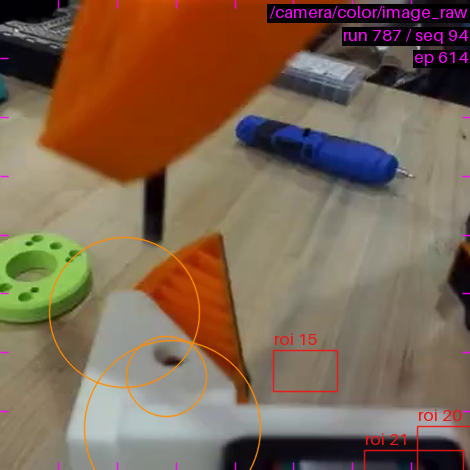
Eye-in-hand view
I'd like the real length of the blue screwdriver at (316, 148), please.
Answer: ~9.0in.
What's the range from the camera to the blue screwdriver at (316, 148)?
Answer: ~22.5in.
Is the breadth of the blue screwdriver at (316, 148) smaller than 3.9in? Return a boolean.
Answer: True
